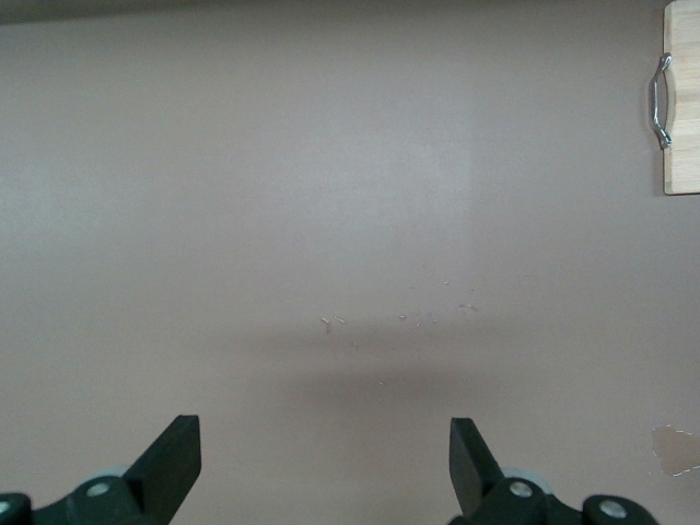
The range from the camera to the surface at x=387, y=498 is 60.8 centimeters.
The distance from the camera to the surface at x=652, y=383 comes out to 57.1 centimeters.
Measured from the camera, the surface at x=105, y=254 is 61.1 centimeters away.
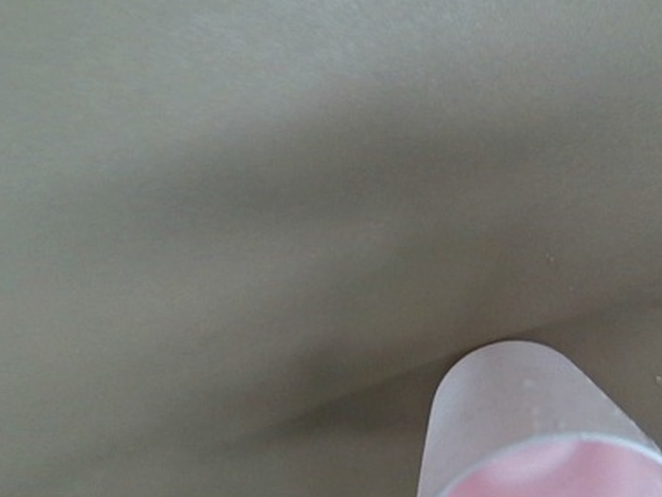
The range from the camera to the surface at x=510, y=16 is 20.3 centimeters.
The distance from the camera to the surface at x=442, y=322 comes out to 23.0 centimeters.
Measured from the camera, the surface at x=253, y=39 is 21.0 centimeters away.
